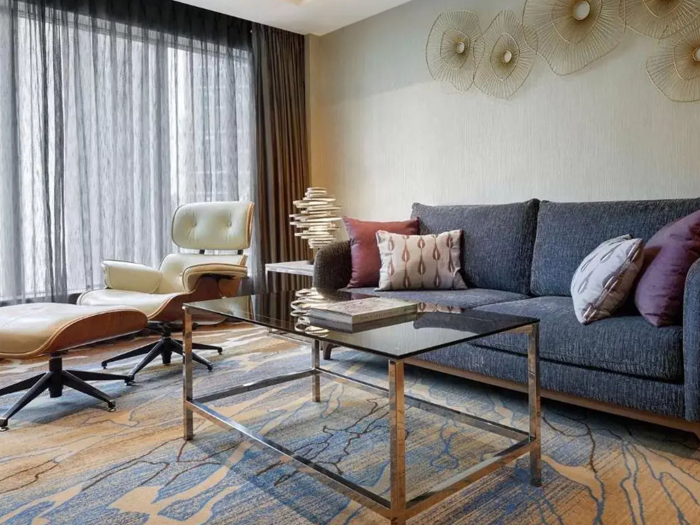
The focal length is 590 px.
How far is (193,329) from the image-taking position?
439cm

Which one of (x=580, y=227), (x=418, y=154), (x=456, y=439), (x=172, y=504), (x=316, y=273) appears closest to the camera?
(x=172, y=504)

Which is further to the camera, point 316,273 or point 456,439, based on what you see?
point 316,273

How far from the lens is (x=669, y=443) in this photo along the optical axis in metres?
1.93

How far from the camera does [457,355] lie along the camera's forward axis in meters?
2.46

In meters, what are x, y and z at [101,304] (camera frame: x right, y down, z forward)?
(-1.19, 0.20, 2.98)

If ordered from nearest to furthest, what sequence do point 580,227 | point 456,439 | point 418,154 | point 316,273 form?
point 456,439 < point 580,227 < point 316,273 < point 418,154

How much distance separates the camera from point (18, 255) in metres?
3.61

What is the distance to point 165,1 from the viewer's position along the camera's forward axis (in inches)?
163

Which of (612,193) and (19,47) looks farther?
(19,47)

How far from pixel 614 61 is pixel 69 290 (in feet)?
11.3

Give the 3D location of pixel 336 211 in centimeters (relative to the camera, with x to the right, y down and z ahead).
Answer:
(-9, -40, 468)

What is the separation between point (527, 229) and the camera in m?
2.95

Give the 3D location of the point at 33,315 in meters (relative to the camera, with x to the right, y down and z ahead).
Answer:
(-1.26, 0.22, 2.52)

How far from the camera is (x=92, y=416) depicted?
2503 millimetres

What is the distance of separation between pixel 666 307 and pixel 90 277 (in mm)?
3361

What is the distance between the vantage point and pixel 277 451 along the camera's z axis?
1686 mm

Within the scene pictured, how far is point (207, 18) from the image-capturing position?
171 inches

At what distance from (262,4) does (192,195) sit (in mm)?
1394

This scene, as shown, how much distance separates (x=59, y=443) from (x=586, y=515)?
1816mm

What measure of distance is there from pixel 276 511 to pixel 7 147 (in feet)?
9.59

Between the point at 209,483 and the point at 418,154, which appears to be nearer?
the point at 209,483

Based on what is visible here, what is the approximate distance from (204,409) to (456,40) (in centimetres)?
275
